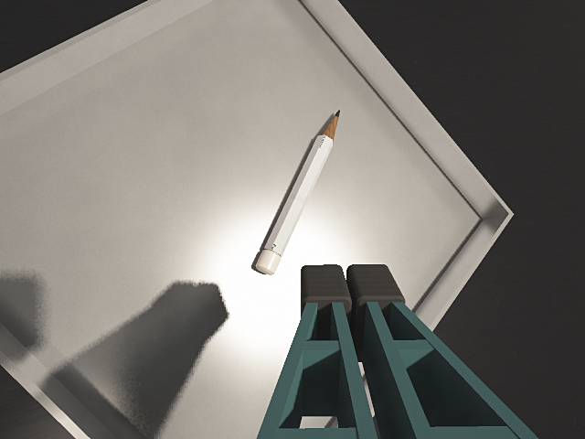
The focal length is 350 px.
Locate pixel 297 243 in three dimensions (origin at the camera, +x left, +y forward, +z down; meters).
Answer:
(-0.002, 0.172, 0.012)

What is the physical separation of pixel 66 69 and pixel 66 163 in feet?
0.129

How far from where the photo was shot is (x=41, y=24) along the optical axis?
0.511ft

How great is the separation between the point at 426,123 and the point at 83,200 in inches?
6.89

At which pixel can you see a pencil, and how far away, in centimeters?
(297, 200), 16.7 centimeters

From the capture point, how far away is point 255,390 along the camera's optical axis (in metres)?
0.152

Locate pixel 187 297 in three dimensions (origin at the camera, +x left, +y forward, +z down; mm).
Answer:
(45, 151, 33)

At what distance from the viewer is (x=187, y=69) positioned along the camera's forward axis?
17.1 centimetres

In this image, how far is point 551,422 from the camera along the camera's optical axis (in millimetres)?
205

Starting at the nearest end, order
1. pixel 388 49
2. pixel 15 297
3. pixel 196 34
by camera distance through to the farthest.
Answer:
1. pixel 15 297
2. pixel 196 34
3. pixel 388 49

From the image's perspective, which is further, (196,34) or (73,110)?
(196,34)

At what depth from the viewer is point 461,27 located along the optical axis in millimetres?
246

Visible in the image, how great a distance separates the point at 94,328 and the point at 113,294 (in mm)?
14

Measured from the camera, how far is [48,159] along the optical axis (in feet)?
0.471

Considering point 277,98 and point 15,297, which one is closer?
point 15,297

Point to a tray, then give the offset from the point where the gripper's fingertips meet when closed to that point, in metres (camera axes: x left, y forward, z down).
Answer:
(193, 199), offset (0.057, 0.071, -0.028)

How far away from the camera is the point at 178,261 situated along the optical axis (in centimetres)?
15.2

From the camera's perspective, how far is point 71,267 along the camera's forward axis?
0.456 ft

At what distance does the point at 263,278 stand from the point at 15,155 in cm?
11.2
